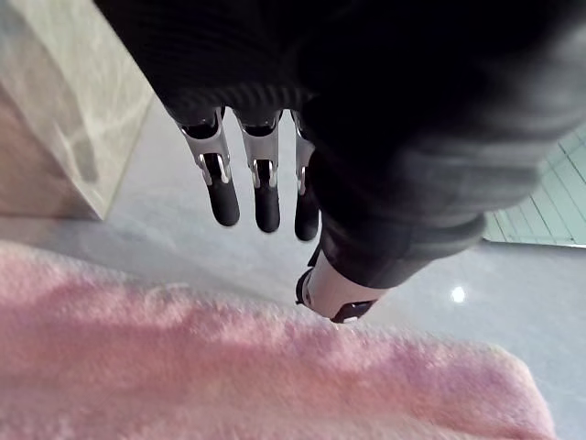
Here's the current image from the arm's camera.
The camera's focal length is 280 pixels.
Determine the distance from pixel <189, 133> to pixel <352, 266>. Report lengths in inches. Reply in plain English.
Answer:
Roughly 3.0 in.
how far is pixel <159, 35> from pixel <406, 189> in real life
Report lengths in inches. Reply in plain English.
Answer:
About 2.6 in, straight-line.
Determine whether pixel <524, 172> is positioned at a distance of less than 2 in from the camera.
Answer:
no
Distance from camera to pixel <406, 189>: does it exceed 2 in?
Answer:
yes
Pixel <189, 133> is how far from the camera (inches)? Reply in plain English.
Answer:
Looks like 4.0 in.
From the camera's point of view, is pixel <302, 137> more than 2 in away?
Answer:
yes
Along the camera's optical axis, how much farther is pixel <352, 266> than pixel <159, 35> (inches)? Reply in plain English.
Answer:
Pixel <352, 266> is farther by 0.9 in.
What's the depth to pixel <224, 49> (inches)? Reply in plain English.
Answer:
Somewhere near 2.6 in.
